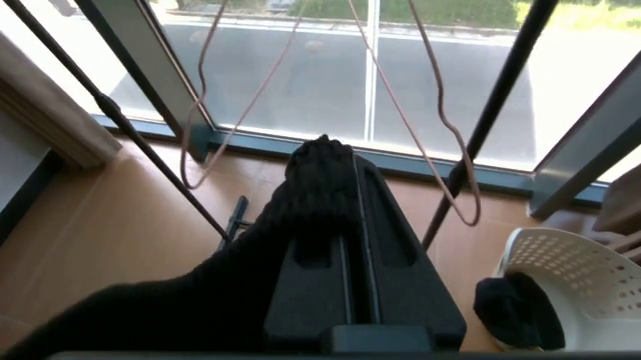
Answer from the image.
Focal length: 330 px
Q1. Tell me the distance from the viewpoint to the surface at (463,42). In metres, please. Answer in a sentence.
A1. In camera coordinates, the surface at (463,42) has a depth of 0.914 m.

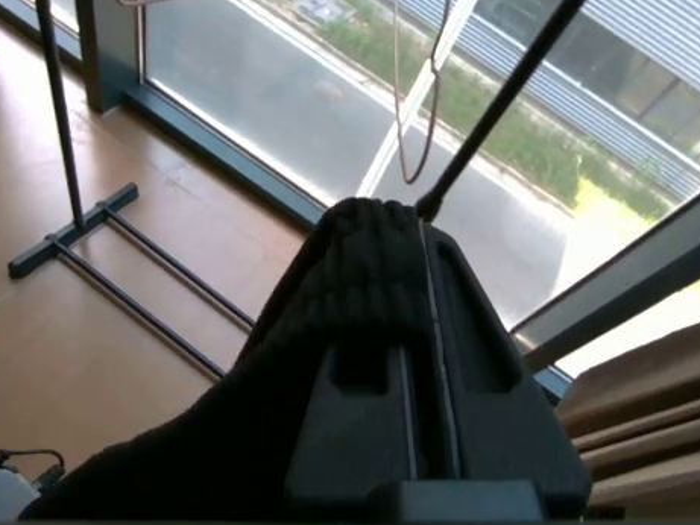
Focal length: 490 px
Q2. Tell me the distance from the viewpoint to the surface at (684,364). In metres, please. Answer in a sentence.
A2. In camera coordinates, the surface at (684,364) has a depth of 1.044 m.

